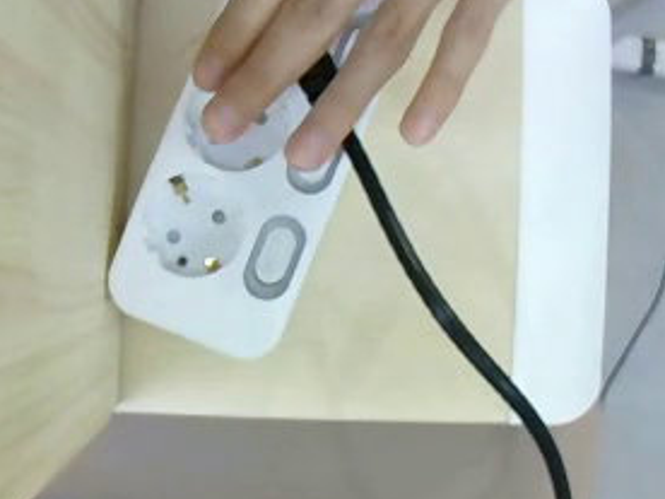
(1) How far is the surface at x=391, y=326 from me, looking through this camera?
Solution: ~14.2 inches
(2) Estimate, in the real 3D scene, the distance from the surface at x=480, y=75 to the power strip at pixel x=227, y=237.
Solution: ~5.2 inches
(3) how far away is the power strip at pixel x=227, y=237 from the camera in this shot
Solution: ~12.6 inches
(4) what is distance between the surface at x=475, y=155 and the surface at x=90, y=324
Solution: ~6.8 inches
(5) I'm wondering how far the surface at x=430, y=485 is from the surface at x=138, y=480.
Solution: ~5.6 inches
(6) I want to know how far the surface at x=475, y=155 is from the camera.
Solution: ~14.4 inches
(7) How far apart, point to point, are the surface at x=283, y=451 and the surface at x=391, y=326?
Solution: ~3.8 inches
